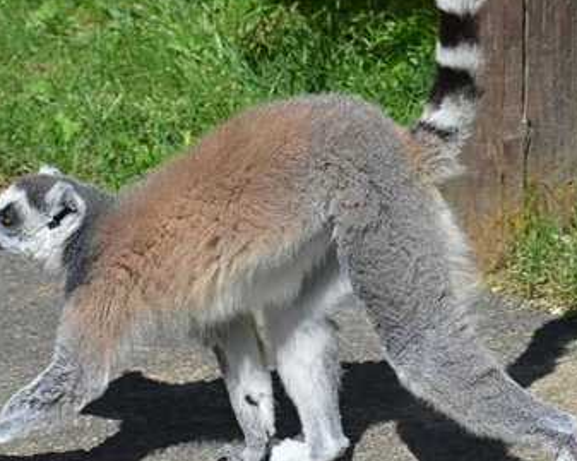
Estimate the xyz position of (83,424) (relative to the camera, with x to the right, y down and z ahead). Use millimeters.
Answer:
(-533, 502, 8235)

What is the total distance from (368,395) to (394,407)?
0.58ft

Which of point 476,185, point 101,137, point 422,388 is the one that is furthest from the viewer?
point 101,137

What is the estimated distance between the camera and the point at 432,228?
23.2 feet

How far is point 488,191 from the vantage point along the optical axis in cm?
942

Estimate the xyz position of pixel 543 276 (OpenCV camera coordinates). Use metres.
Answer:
(0.76, 0.14, 9.41)

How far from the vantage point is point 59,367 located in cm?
736

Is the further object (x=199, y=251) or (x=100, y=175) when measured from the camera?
(x=100, y=175)

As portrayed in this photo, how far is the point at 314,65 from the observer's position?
11.4m

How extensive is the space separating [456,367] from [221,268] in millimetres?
647

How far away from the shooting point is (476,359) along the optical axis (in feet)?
22.7

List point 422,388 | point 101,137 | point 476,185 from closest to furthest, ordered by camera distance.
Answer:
1. point 422,388
2. point 476,185
3. point 101,137

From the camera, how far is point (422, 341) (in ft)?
22.8

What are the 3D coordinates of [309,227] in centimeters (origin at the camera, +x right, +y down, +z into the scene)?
(5, -1, 711)

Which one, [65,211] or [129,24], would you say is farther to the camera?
[129,24]

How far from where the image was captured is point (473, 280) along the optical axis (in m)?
7.38

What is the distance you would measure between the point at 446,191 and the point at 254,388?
1.92 metres

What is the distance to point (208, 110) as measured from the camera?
11.3m

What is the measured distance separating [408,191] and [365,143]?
15 cm

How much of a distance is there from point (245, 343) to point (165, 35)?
4656 mm

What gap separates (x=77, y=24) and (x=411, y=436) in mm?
5224

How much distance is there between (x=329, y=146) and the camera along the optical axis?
23.5 ft

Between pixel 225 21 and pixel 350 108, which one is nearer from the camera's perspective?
pixel 350 108
